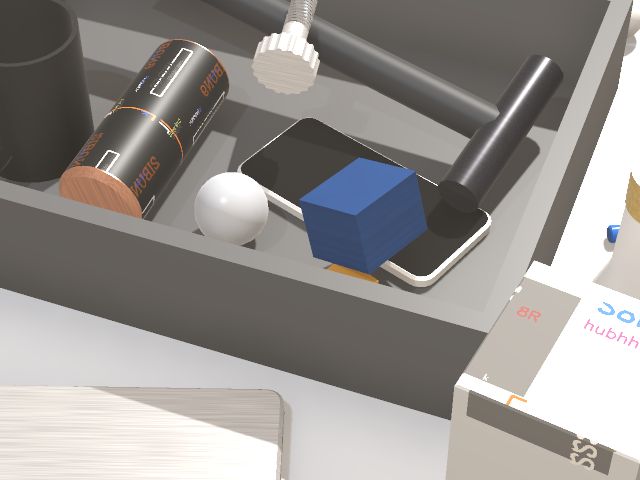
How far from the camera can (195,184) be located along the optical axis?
2.922 feet

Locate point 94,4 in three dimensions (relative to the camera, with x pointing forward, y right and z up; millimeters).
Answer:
(1021, -157, 164)

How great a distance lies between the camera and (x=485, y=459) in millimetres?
536

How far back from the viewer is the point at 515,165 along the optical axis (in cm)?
90.1

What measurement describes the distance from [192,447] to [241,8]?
30.2 cm

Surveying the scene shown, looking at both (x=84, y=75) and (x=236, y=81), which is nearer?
(x=84, y=75)

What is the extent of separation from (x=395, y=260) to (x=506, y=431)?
32.0 centimetres

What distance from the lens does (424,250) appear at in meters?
0.839

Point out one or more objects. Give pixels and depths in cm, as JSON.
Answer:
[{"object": "hammer", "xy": [427, 95], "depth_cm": 87.6}, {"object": "can", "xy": [148, 130], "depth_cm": 85.0}]

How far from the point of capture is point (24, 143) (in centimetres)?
87.0

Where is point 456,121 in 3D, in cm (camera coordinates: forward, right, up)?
(87.3, 8.1, 7.1)

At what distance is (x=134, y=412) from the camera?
75.6 centimetres

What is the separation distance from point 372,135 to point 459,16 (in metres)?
0.102

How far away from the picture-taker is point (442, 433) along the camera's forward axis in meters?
0.760

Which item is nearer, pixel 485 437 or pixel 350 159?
pixel 485 437

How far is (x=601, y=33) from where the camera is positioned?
877mm

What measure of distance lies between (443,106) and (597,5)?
0.401 ft

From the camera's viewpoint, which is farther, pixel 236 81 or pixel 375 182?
pixel 236 81
